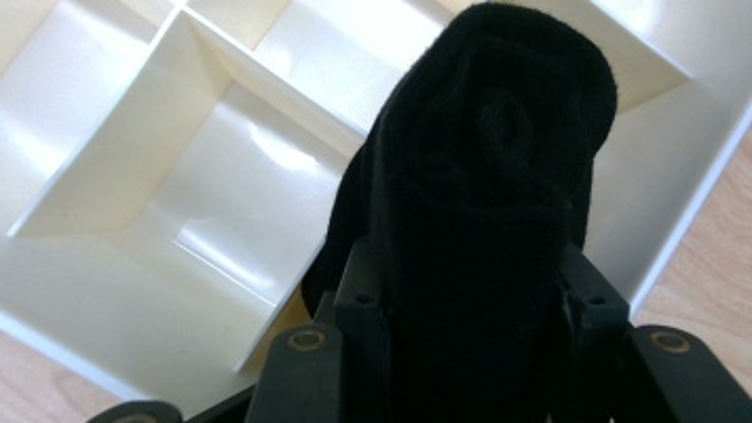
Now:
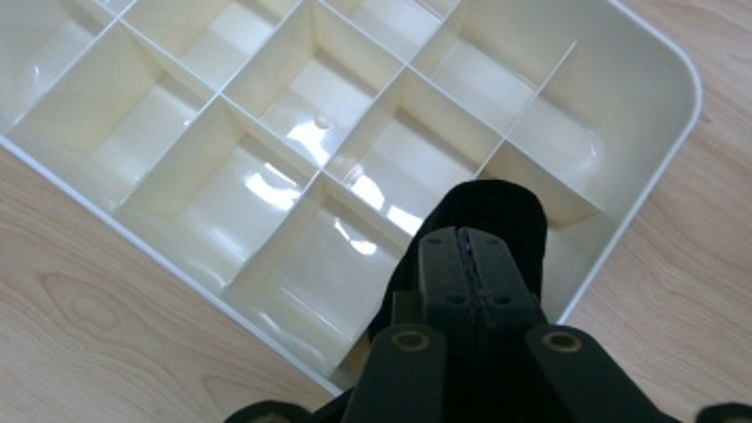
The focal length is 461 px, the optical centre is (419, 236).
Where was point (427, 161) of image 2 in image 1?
[390, 23]
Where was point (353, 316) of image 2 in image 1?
[289, 271]
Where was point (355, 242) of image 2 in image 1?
[282, 154]
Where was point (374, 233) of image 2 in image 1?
[311, 139]
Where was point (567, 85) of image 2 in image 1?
out of view
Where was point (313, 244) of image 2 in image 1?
[213, 162]
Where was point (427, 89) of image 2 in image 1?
out of view
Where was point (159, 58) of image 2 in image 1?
out of view
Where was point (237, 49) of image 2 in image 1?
out of view
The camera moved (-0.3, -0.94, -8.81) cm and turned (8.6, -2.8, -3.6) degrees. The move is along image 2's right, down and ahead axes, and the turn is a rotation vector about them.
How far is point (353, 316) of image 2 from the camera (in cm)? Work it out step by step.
Match in image 1: (289, 271)
Lens distortion: small
Corrected for the turn = (289, 271) rotated by (-8.6, 2.8, 3.6) degrees = (306, 333)
Disparity in x = 306 - 353 = -47 px
Pixels from centre = 306 - 419 = -113 px
Depth = (focal length * move right - pixels from centre * move ahead) / disparity = (461 * (-0.3) - (-113) * (-8.81)) / (-47) = (-138.3 - 995.53) / (-47) = -1133.83 / (-47) = 24.1 cm
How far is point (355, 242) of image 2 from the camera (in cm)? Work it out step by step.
Match in image 1: (282, 154)
Lens distortion: small
Corrected for the turn = (282, 154) rotated by (-8.6, 2.8, 3.6) degrees = (311, 217)
Disparity in x = 311 - 355 = -44 px
Pixels from centre = 311 - 419 = -108 px
Depth = (focal length * move right - pixels from centre * move ahead) / disparity = (461 * (-0.3) - (-108) * (-8.81)) / (-44) = (-138.3 - 951.48) / (-44) = -1089.78 / (-44) = 24.8 cm
